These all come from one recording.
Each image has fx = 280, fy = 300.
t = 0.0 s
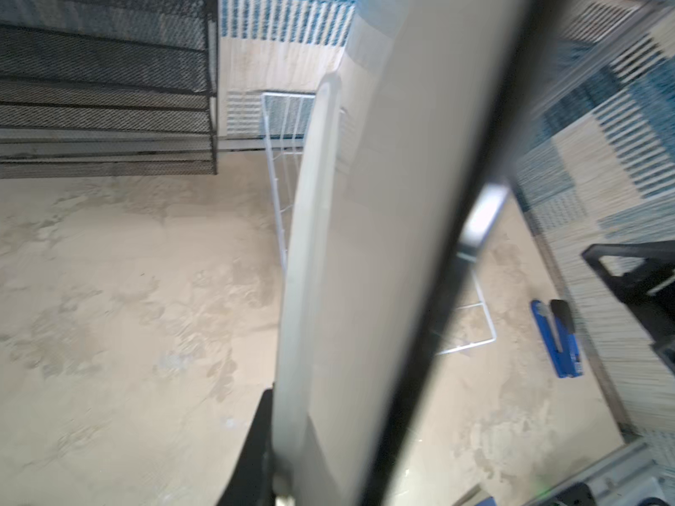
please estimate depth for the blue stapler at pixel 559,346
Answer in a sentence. The blue stapler at pixel 559,346 sits about 68.3 centimeters away.
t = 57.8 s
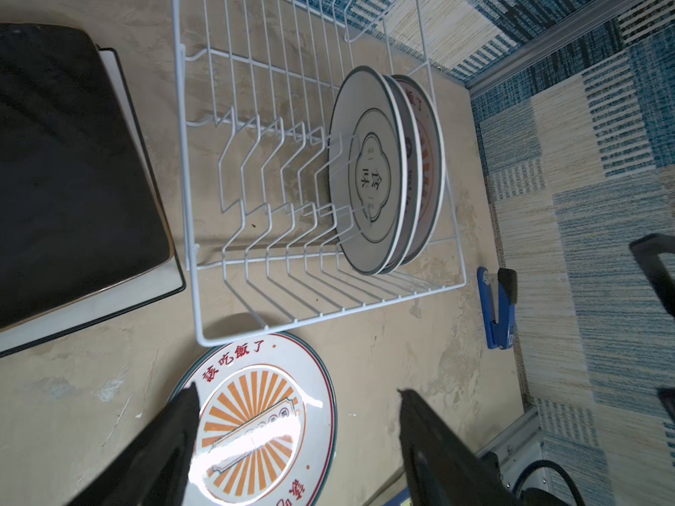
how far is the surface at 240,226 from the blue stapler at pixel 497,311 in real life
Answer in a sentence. That's roughly 54.7 centimeters.
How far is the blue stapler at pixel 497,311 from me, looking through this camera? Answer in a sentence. I'd say 62.6 centimeters.
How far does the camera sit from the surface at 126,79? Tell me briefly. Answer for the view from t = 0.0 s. Somewhere near 37.4 centimeters.
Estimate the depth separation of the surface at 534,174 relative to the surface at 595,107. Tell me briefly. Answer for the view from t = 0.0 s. Around 13.0 centimeters, I think.
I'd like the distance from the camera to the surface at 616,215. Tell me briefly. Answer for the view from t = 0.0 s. Approximately 70.3 centimeters.
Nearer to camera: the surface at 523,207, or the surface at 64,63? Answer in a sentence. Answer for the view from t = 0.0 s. It looks like the surface at 64,63 is nearer.
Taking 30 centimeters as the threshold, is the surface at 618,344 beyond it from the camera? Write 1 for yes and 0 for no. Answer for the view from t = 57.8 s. 1
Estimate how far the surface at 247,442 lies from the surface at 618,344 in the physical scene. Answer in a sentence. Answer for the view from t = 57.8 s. It's about 69.9 centimeters.
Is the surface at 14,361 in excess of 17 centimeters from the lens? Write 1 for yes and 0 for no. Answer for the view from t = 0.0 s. 1
